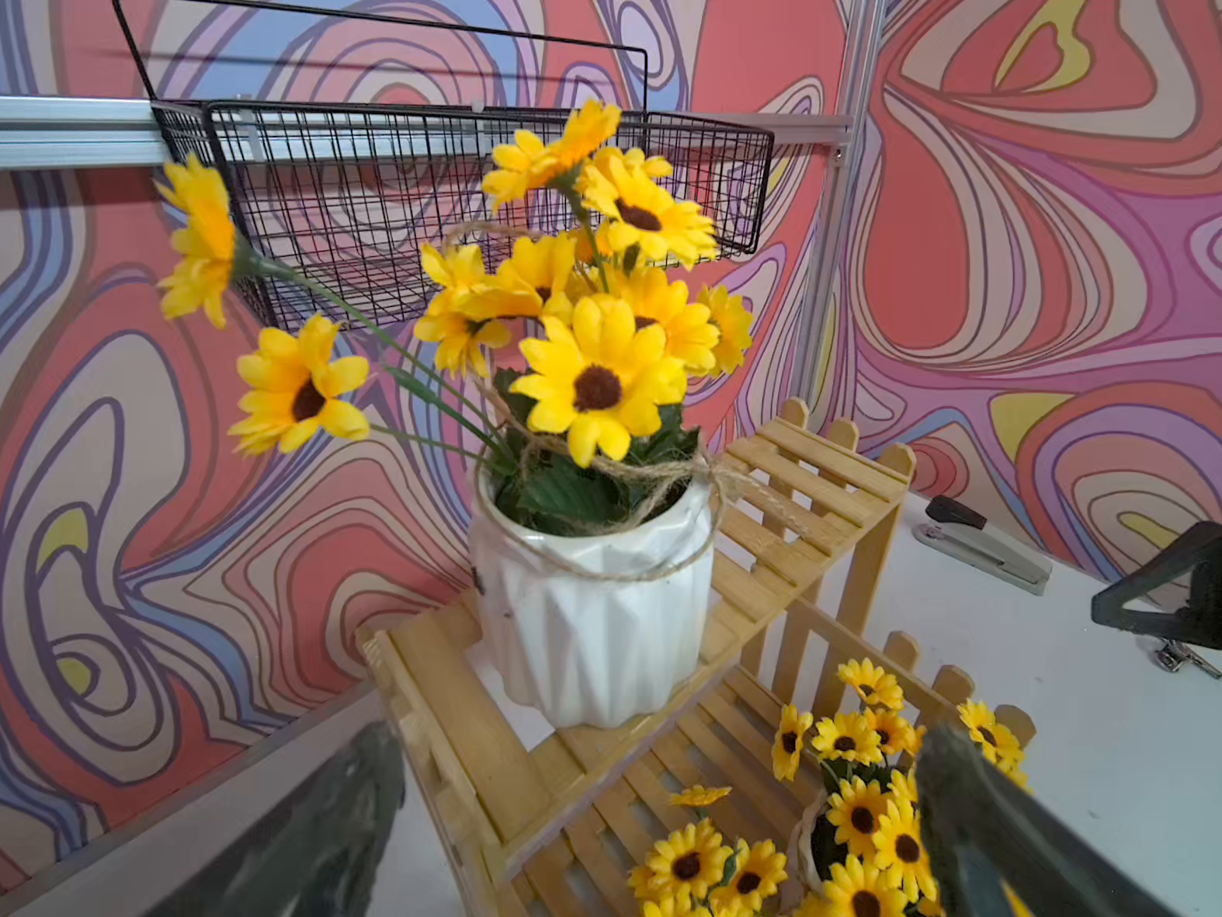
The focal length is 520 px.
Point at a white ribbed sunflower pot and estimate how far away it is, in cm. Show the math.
Location: (591, 645)
Opposite edges: (478, 596), (707, 607)
Span in the image = sqrt((707 - 478)^2 + (607 - 596)^2) = 229 px
True span: about 7.9 cm
Depth = focal length * true span / span in the image = 520 * 7.9 / 229 = 17.9 cm
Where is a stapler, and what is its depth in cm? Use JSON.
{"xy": [959, 535], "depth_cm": 67.6}
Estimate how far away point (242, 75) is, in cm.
33.0
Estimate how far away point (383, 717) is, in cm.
49.2
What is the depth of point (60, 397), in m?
0.32
